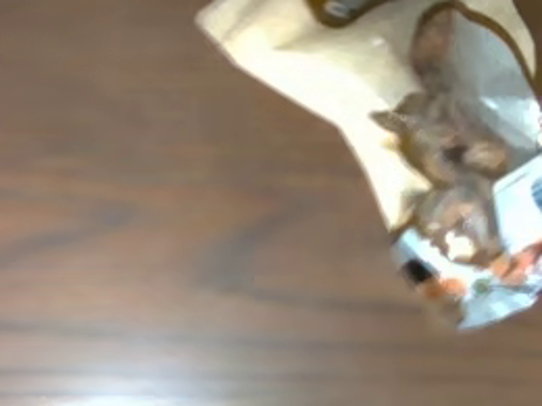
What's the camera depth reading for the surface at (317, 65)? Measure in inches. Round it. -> Estimated at 12 inches.
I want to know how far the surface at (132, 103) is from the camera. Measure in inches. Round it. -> 14 inches, roughly.
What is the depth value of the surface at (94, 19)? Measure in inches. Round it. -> About 14 inches from the camera.
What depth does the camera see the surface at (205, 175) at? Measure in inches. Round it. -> Maybe 14 inches.
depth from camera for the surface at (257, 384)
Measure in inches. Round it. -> The surface at (257, 384) sits about 14 inches away.
